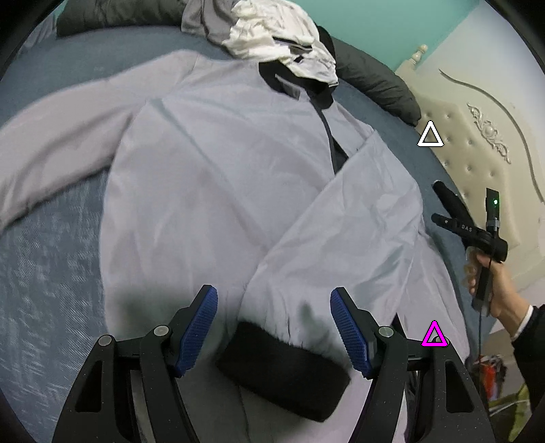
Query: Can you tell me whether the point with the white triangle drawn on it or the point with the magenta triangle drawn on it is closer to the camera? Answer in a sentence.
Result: Between the point with the white triangle drawn on it and the point with the magenta triangle drawn on it, the one more in the foreground is the point with the magenta triangle drawn on it.
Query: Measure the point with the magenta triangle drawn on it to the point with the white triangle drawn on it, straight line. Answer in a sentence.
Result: The point with the magenta triangle drawn on it and the point with the white triangle drawn on it sit about 114.2cm from each other.
